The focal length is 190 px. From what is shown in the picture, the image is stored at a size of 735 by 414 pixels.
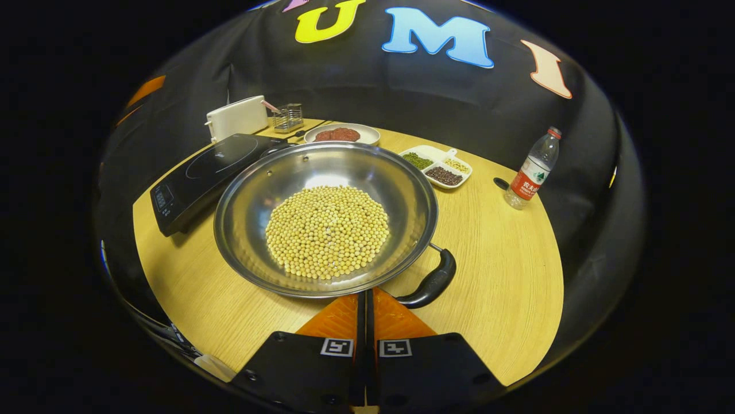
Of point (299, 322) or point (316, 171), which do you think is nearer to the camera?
point (299, 322)

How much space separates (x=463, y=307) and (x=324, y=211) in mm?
231

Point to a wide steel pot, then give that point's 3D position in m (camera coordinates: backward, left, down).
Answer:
(256, 190), at (-0.234, 0.164, -0.035)

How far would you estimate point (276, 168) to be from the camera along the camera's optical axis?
0.257 metres

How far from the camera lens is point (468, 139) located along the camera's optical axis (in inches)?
19.57

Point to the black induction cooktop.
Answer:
(209,171)

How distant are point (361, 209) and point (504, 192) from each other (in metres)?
0.363

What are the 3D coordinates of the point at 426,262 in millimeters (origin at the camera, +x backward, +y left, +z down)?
(-222, -74, 75)

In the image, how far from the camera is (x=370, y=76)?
0.464 m

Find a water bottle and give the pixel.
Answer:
[532,169]

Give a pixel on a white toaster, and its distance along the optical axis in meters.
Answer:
(236, 117), 0.422 meters

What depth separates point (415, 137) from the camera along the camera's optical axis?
565 millimetres

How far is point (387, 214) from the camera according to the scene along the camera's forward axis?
0.252 metres

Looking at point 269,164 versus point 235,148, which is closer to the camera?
point 269,164

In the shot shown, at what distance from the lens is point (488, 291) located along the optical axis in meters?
0.187

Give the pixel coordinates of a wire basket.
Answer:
(287,117)

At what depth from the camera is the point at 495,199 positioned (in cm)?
34.1

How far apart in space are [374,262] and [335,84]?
691 mm

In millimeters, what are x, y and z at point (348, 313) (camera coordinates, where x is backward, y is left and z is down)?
(-103, 13, 75)

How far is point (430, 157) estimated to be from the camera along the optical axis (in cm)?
41.9

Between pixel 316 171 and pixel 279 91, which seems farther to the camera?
pixel 279 91

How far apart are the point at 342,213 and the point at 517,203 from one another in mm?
373
